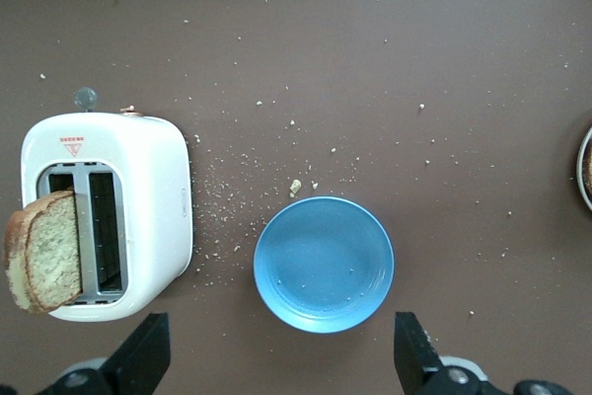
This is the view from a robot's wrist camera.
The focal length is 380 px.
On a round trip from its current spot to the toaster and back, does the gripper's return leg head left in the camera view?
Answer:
No.
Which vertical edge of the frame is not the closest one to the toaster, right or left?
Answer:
Right.
